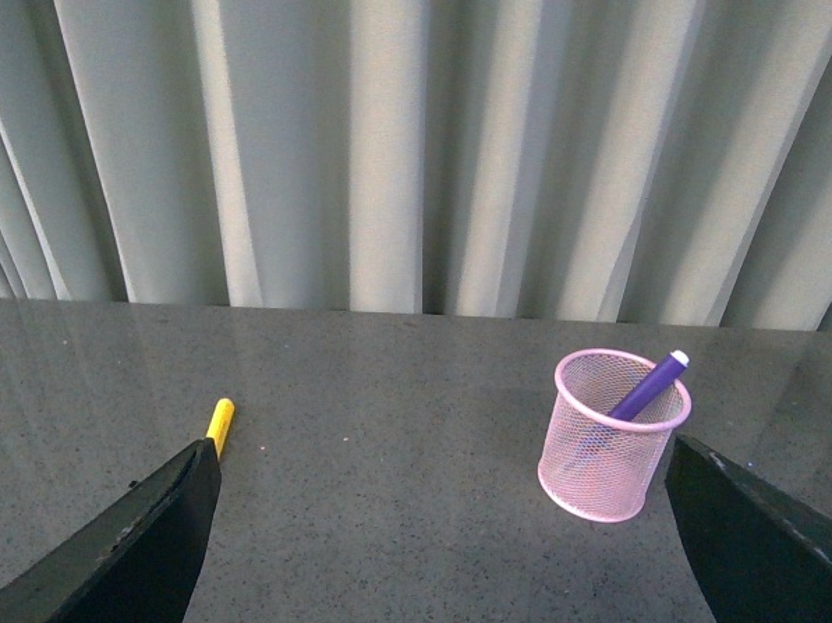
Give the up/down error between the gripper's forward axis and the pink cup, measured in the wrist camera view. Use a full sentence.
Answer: Looking through the wrist camera, the vertical separation between the gripper's forward line and the pink cup is 193 millimeters down.
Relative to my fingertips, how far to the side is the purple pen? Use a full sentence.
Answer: Measured sideways from the fingers, the position of the purple pen is 184 millimeters to the right.
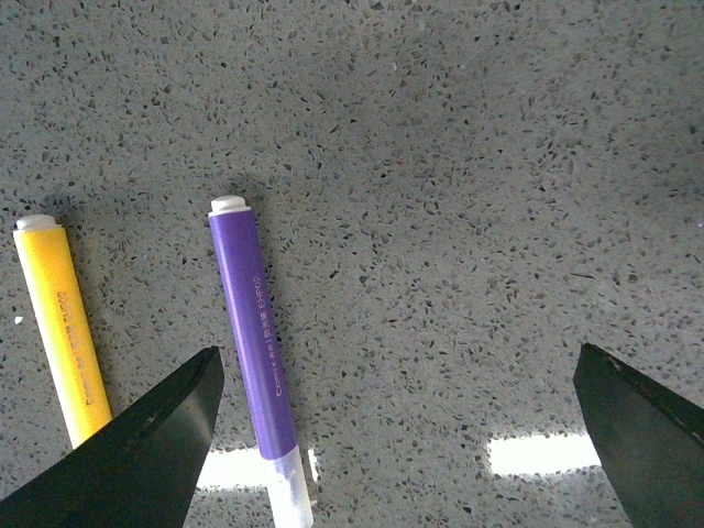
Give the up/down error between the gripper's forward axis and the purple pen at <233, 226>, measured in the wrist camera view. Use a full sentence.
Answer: Looking through the wrist camera, the vertical separation between the gripper's forward line and the purple pen at <233, 226> is 7 millimeters up.
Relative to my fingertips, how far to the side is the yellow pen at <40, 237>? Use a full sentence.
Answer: Measured sideways from the fingers, the position of the yellow pen at <40, 237> is 122 millimeters to the left.
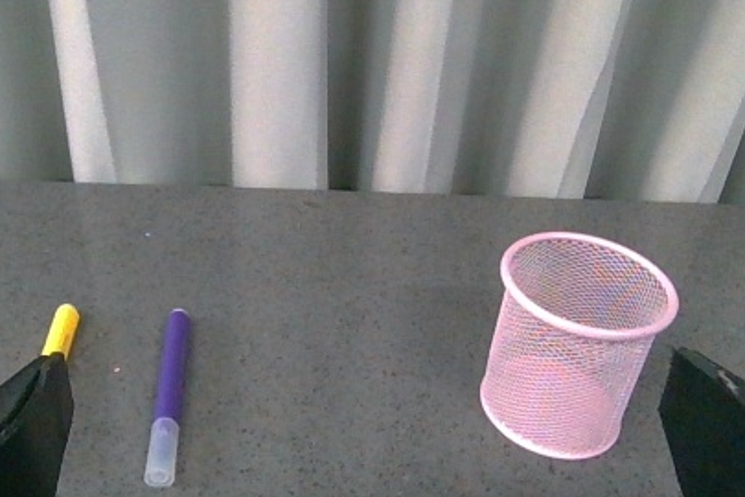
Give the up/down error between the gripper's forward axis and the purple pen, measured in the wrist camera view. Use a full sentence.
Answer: Looking through the wrist camera, the vertical separation between the gripper's forward line and the purple pen is 231 millimeters down.
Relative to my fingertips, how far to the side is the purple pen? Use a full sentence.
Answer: Measured sideways from the fingers, the position of the purple pen is 80 millimeters to the left.
